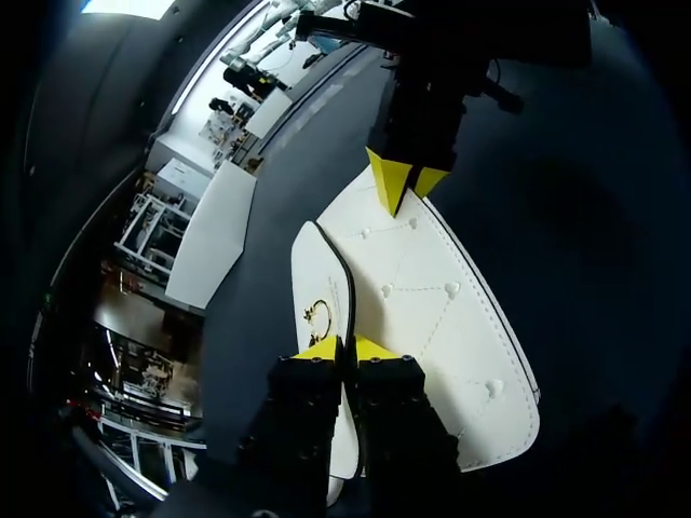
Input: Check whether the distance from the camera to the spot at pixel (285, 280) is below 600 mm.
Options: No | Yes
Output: Yes
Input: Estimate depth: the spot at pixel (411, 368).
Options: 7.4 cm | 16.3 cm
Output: 7.4 cm
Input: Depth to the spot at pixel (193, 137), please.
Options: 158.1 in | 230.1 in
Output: 158.1 in
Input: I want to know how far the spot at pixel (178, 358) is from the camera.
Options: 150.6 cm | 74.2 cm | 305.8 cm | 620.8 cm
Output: 305.8 cm
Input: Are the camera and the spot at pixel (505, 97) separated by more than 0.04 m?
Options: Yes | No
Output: Yes
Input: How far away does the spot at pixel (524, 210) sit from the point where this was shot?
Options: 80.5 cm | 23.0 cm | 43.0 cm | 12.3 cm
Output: 12.3 cm
